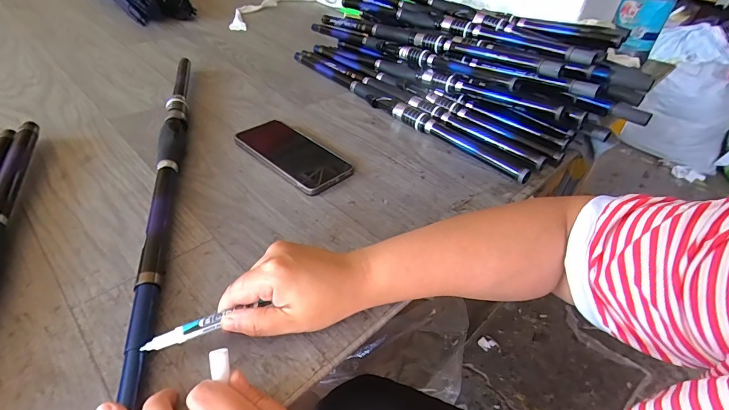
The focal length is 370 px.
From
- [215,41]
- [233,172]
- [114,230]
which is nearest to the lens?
[114,230]

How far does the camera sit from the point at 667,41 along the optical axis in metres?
2.015

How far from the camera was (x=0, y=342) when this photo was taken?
0.278 meters

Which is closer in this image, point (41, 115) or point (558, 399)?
point (41, 115)

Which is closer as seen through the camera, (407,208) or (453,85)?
(407,208)

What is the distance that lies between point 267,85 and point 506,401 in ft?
3.366

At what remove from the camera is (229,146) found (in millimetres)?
500

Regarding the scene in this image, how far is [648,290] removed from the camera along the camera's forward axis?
0.264 metres

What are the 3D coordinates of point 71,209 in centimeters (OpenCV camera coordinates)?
(-30.6, 0.5, 39.0)

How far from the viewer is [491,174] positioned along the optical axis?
494mm

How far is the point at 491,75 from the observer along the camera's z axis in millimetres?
594

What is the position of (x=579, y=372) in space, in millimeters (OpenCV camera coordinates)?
(637, 495, 1105)

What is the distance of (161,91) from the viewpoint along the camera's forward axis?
2.016 ft

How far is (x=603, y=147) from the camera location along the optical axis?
21.65 inches

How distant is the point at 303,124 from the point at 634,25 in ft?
2.712

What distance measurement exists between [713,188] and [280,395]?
260.9cm

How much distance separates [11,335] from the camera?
283mm

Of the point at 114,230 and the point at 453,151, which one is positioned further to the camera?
the point at 453,151

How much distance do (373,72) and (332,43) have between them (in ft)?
0.613

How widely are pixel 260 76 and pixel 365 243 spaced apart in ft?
1.487

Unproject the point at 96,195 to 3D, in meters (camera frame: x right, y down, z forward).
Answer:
(-0.294, -0.010, 0.408)

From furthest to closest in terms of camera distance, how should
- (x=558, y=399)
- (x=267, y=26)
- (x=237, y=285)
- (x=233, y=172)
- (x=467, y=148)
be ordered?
1. (x=558, y=399)
2. (x=267, y=26)
3. (x=467, y=148)
4. (x=233, y=172)
5. (x=237, y=285)

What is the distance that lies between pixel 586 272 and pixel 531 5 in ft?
2.474
